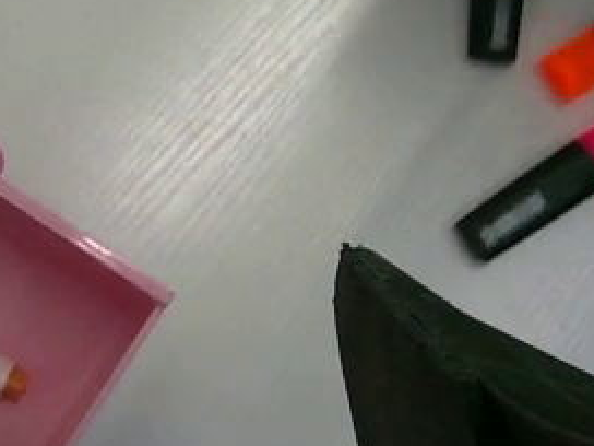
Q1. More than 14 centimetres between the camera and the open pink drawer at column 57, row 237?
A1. Yes

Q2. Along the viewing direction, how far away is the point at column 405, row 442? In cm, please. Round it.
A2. 11 centimetres

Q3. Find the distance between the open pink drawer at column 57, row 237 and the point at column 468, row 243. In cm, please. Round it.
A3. 23 centimetres

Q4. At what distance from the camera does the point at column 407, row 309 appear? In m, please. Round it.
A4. 0.11 metres

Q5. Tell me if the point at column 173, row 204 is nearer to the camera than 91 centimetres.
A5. Yes

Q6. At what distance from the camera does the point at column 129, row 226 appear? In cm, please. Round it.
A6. 39 centimetres

